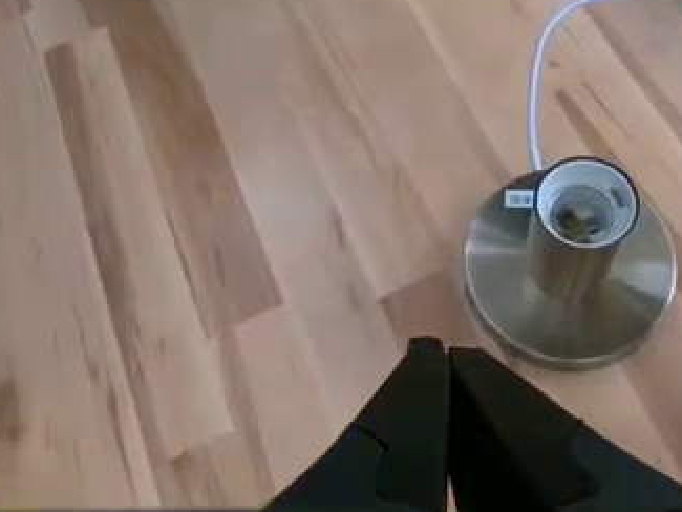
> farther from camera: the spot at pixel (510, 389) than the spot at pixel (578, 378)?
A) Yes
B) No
B) No
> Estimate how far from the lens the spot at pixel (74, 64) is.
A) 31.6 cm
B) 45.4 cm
B) 45.4 cm
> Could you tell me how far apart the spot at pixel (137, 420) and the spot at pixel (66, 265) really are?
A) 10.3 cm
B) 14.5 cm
A) 10.3 cm
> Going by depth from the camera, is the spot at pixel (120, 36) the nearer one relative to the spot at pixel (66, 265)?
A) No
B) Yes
A) No
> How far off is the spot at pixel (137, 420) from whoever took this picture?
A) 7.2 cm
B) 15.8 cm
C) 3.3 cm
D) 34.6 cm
D) 34.6 cm
